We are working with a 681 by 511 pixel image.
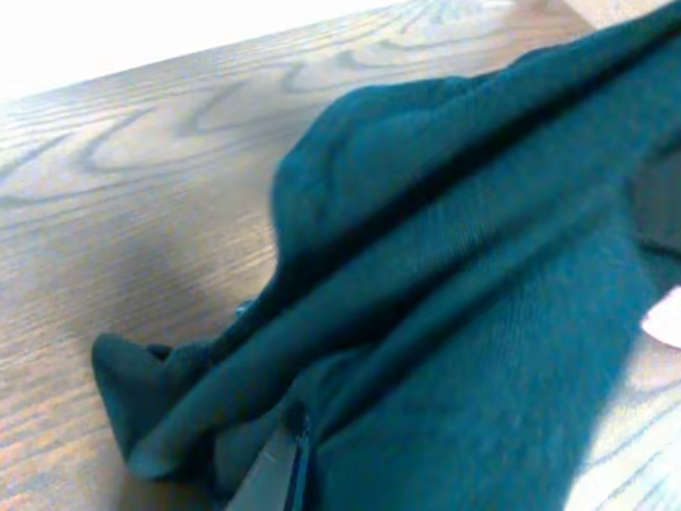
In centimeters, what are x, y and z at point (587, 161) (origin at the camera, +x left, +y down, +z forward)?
(-3.4, -1.3, 6.8)

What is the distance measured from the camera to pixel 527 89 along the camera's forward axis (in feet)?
0.241

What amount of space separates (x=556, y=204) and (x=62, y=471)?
0.366 m

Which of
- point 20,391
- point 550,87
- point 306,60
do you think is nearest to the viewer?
point 550,87

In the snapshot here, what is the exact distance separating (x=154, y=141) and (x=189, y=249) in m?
0.128

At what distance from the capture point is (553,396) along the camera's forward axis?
0.075 m

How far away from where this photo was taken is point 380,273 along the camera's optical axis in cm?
8.9

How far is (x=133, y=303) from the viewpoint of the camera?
38.8cm

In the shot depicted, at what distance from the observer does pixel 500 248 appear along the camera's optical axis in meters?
0.076

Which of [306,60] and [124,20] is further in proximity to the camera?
[306,60]

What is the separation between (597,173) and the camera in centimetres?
6.7

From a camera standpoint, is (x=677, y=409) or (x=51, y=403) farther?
(x=677, y=409)

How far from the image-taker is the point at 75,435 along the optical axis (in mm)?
331

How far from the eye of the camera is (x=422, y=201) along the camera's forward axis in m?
0.085

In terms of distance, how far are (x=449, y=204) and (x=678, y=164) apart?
0.031m

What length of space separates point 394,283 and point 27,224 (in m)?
0.416

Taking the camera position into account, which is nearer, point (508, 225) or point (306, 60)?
point (508, 225)

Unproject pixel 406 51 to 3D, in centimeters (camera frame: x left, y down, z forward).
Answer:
(-8.6, -27.0, 64.6)

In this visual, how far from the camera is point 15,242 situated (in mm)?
387

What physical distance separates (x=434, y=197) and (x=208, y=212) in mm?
393

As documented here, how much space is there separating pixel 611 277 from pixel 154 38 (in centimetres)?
54.7

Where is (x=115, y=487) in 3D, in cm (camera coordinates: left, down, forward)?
(15.4, 15.9, 32.3)

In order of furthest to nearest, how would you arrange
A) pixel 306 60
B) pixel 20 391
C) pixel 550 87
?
pixel 306 60 → pixel 20 391 → pixel 550 87
